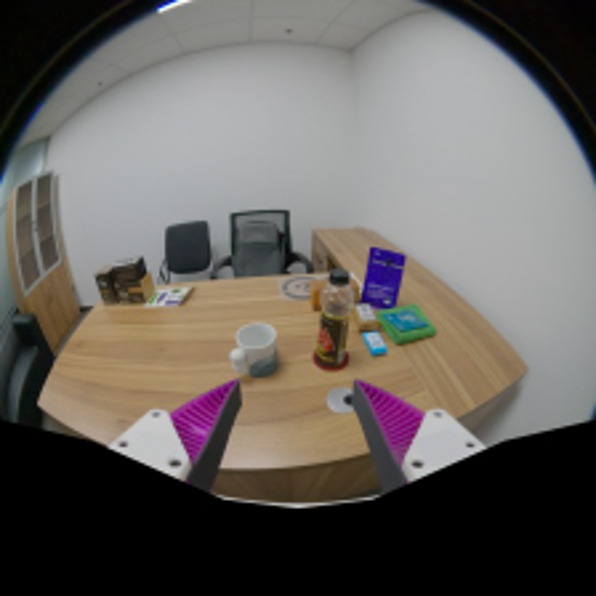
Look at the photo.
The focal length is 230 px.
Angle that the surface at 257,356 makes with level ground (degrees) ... 89
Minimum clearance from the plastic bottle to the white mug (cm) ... 8.8
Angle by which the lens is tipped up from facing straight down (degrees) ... 59
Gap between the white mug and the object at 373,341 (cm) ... 23.2
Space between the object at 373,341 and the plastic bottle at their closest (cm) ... 8.1
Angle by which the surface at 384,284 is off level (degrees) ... 78
